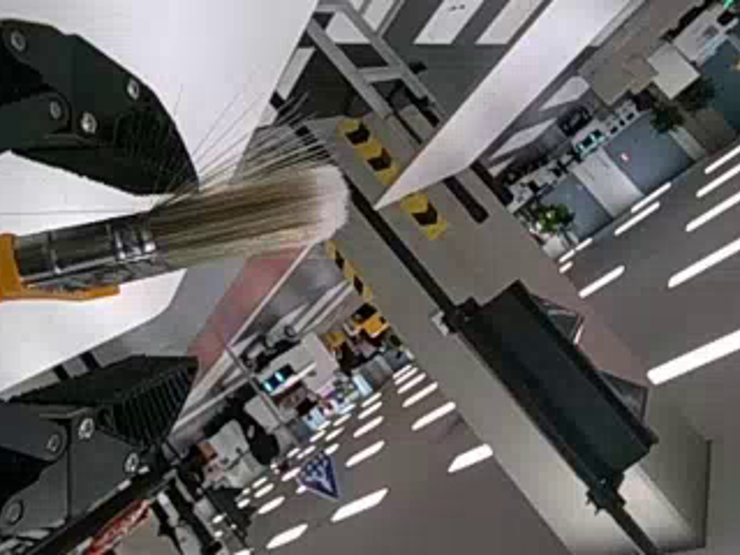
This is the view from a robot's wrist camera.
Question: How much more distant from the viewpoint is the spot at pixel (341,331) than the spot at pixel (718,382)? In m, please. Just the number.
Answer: 6.60

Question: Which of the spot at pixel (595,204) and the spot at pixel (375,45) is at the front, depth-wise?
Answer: spot at pixel (375,45)

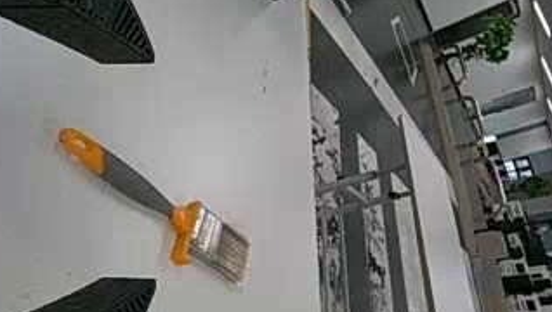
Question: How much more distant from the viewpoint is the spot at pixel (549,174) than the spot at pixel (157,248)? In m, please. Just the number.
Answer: 10.22

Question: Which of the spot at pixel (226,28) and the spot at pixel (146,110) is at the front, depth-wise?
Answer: spot at pixel (146,110)

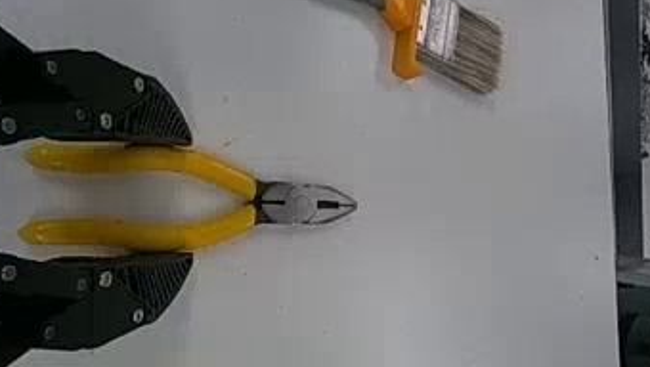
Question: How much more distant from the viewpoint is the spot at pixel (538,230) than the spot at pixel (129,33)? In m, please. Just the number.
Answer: 0.15

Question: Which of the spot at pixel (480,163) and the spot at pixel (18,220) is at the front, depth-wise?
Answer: spot at pixel (18,220)

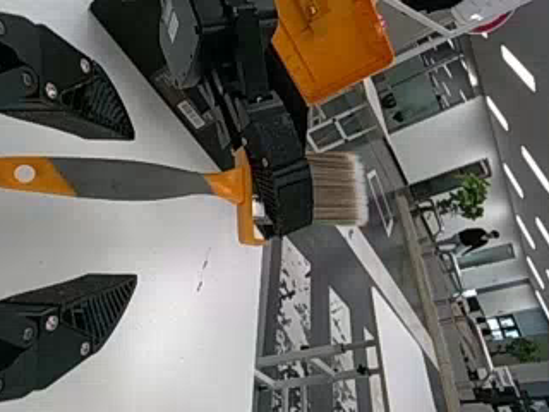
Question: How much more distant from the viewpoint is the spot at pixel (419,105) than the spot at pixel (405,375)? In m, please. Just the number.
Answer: 5.71

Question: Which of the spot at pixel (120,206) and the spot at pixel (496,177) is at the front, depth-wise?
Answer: spot at pixel (120,206)

